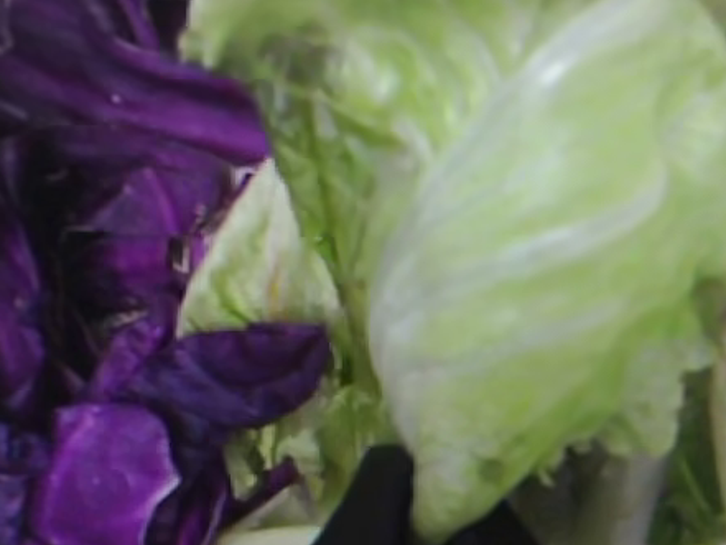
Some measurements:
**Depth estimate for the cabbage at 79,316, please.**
Approximately 14.7 centimeters.

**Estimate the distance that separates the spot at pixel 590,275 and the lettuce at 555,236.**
Approximately 0.6 centimeters.

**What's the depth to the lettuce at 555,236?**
Approximately 8.1 centimeters.

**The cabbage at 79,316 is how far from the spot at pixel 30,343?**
Approximately 1.1 centimeters.

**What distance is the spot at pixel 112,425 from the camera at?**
Approximately 13.2 centimeters.

